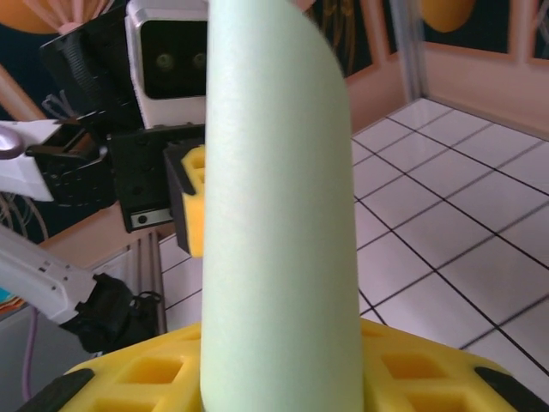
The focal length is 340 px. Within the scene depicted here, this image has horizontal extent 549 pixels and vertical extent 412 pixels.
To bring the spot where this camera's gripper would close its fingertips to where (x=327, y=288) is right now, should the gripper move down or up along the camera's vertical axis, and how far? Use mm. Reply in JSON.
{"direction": "up", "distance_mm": 22}

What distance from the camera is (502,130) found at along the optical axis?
2.002 feet

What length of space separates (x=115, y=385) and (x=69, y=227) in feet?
2.610

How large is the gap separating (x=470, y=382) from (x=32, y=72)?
75.0 cm

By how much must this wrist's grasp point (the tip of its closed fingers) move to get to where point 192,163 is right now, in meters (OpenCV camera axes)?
(-0.044, -0.058, 0.079)

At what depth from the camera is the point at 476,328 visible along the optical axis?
386mm

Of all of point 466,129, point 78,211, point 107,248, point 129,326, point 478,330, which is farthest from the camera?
point 107,248

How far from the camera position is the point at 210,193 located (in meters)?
0.062

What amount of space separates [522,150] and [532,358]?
360 mm

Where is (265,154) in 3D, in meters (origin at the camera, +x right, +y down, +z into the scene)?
(-0.001, -0.009, 0.056)

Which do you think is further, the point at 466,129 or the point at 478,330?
the point at 466,129

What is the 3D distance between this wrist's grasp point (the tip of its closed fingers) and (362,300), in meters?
0.404

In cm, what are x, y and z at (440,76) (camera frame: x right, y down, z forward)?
(37.0, -29.5, 74.7)

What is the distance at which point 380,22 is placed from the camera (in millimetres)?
737

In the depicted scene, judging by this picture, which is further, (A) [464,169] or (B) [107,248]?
(B) [107,248]

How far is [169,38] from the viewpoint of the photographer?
6.47 inches

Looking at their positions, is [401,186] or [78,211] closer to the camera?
[401,186]

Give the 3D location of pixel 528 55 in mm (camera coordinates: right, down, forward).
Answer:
(414, -251, 546)

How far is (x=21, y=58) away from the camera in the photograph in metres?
0.574

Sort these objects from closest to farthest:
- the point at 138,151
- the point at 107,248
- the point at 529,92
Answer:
the point at 138,151, the point at 529,92, the point at 107,248

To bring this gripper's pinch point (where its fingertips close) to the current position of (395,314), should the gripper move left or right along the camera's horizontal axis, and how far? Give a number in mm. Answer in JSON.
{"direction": "right", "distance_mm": 155}

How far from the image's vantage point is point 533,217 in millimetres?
459

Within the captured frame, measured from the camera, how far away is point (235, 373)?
2.09 inches

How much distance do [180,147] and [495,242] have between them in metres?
0.451

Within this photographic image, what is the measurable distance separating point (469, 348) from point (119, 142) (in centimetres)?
40.4

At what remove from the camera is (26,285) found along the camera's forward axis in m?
0.410

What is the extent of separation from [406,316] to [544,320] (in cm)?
14.2
